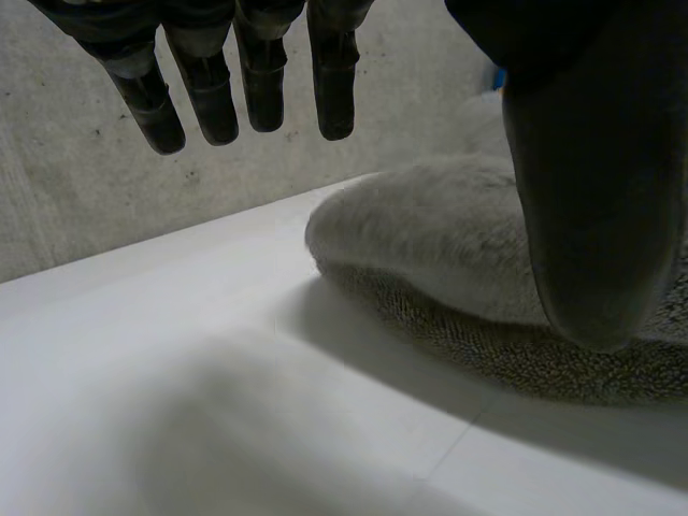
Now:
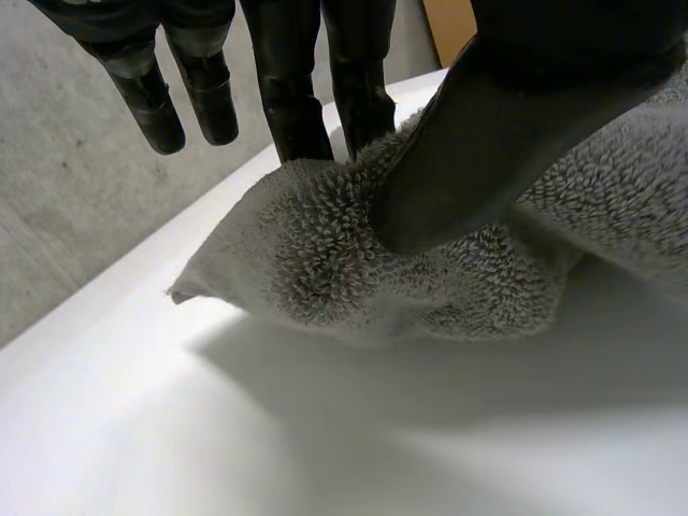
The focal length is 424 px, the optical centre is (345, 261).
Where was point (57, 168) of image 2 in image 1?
[88, 132]
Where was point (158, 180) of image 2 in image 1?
[188, 183]
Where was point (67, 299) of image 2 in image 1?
[34, 273]
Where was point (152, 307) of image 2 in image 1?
[125, 311]
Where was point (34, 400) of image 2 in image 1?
out of view
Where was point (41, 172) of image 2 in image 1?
[69, 130]
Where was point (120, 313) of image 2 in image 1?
[86, 306]
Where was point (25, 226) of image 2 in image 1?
[25, 178]
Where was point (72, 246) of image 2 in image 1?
[67, 218]
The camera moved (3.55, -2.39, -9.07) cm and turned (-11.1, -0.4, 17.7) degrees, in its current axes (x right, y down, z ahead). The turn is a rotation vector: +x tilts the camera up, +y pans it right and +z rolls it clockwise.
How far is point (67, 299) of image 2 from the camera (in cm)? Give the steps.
Match in image 1: (34, 273)
Lens distortion: small
Without the rotation = (34, 273) rotated by (11.1, 0.4, -17.7) degrees = (47, 285)
Disparity in x = 47 - 67 = -20 px
Pixels from centre = 47 - 345 = -298 px
Depth = (focal length * move right - pixels from centre * move ahead) / disparity = (424 * 3.55 - (-298) * (-9.07)) / (-20) = (1505.2 - 2702.86) / (-20) = -1197.66 / (-20) = 59.9 cm
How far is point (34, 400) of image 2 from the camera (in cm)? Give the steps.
Match in image 1: out of view, so can't triangulate
Estimated depth ≈ 41.8 cm
